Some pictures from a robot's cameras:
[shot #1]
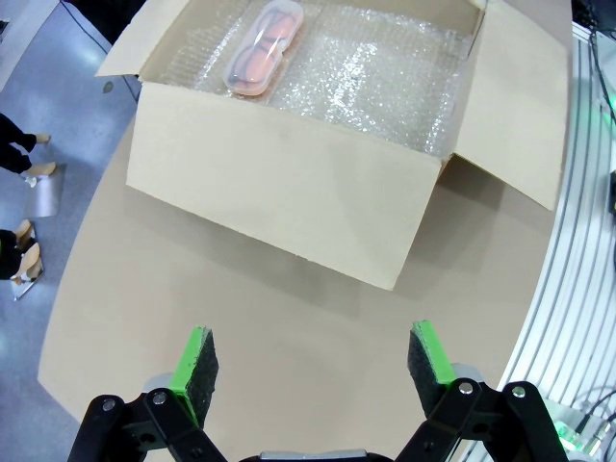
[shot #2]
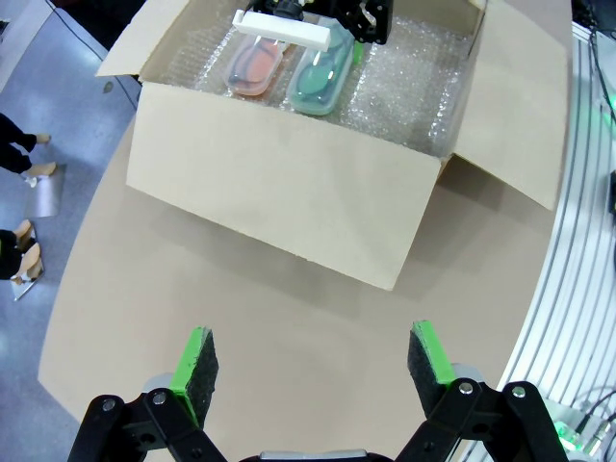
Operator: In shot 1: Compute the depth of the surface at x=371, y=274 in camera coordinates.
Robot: The distance from the camera to the surface at x=371, y=274 comes out to 32.8 centimetres.
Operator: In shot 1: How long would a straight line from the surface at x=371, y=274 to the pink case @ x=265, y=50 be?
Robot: Measured point to point, the surface at x=371, y=274 and the pink case @ x=265, y=50 are 32.3 centimetres apart.
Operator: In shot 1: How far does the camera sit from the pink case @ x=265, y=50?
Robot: The distance from the camera to the pink case @ x=265, y=50 is 42.0 centimetres.
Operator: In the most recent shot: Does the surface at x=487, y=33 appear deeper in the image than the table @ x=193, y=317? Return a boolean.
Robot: false
